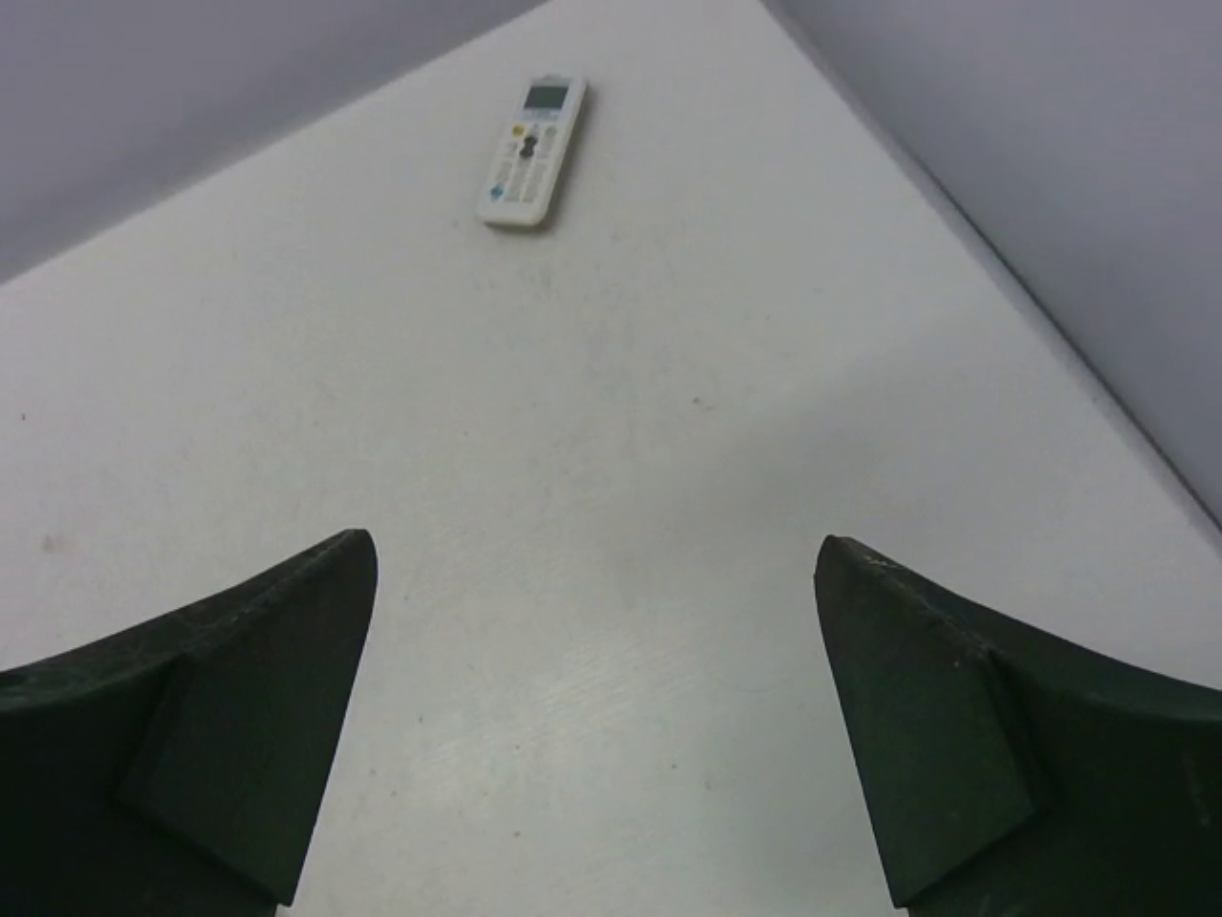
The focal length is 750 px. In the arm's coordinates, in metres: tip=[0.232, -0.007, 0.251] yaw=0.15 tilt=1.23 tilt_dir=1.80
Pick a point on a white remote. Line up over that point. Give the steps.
White remote: pixel (516, 195)
Spot straight below the gripper: (707, 664)
Gap right in the picture ~ -0.112 m
Gap up in the picture ~ 0.303 m
Picture right, in the arm's axes = (cos(yaw), sin(yaw)) = (cos(0.15), sin(0.15)) = (0.989, 0.149)
Picture up, in the arm's axes = (-sin(yaw), cos(yaw)) = (-0.149, 0.989)
Move = gap right * picture right + gap up * picture up = -0.112 * (0.989, 0.149) + 0.303 * (-0.149, 0.989) = (-0.156, 0.283) m
Goal = tip + move = (0.232, -0.007) + (-0.156, 0.283) = (0.076, 0.276) m
Length of the move = sqrt((-0.156)**2 + 0.283**2) = 0.323 m
Already lined up (within 0.02 m)? 0.323 >= 0.02, so no
